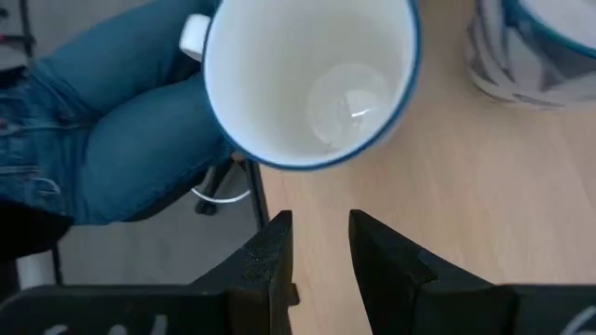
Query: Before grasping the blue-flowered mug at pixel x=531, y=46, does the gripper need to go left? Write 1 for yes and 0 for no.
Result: 0
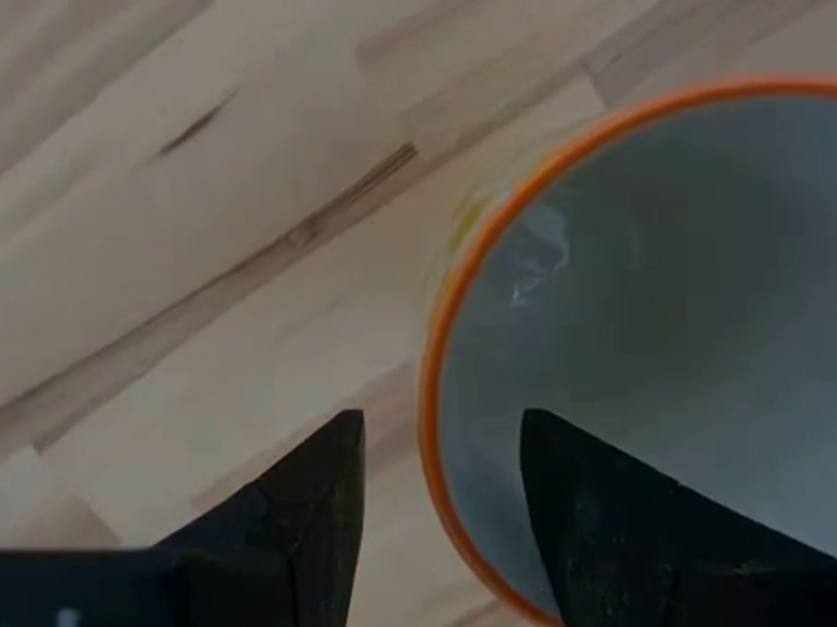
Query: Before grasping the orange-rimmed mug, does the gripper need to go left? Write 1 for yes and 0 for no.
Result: 0
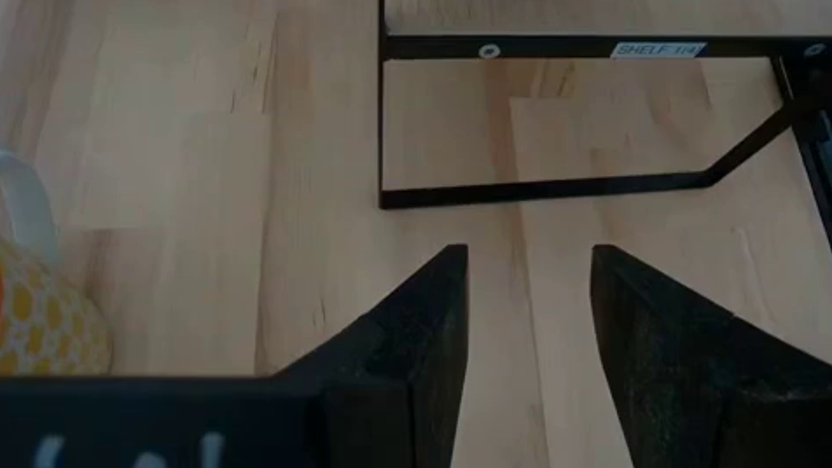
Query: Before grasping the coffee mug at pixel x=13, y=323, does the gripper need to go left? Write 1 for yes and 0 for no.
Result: 1
